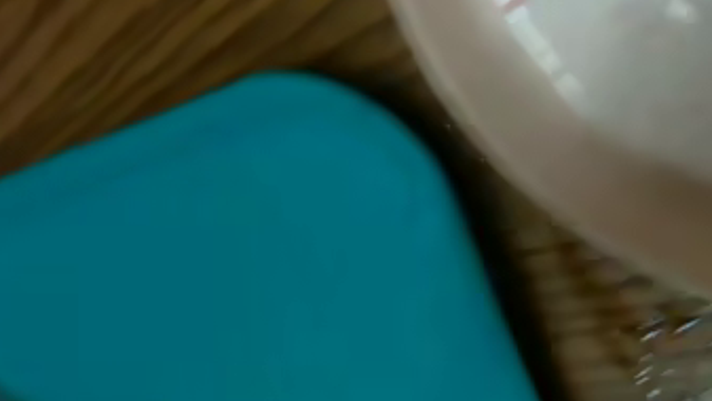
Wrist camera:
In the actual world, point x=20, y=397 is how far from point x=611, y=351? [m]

around 0.269 metres

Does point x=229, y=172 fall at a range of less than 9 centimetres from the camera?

no

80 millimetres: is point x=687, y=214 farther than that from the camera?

yes

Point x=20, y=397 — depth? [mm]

around 332 millimetres

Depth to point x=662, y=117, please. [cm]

around 13.8 centimetres

